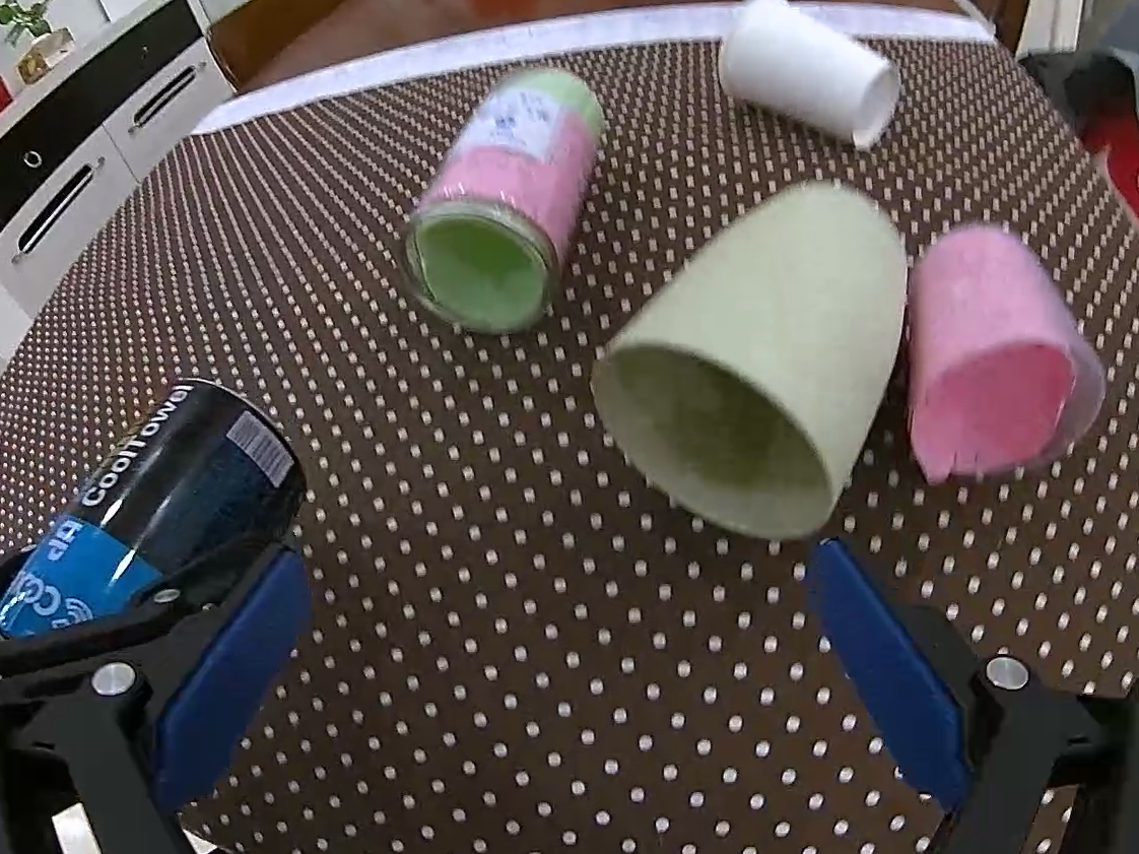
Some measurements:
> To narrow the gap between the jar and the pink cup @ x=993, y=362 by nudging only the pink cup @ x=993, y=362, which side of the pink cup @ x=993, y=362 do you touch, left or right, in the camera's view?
right
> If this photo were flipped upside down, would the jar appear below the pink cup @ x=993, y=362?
yes
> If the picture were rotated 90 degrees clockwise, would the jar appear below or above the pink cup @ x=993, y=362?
above
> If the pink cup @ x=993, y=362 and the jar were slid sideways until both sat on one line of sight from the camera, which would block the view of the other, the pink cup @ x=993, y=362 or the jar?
the pink cup
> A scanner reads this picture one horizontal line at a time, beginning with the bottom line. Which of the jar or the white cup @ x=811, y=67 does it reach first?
the jar
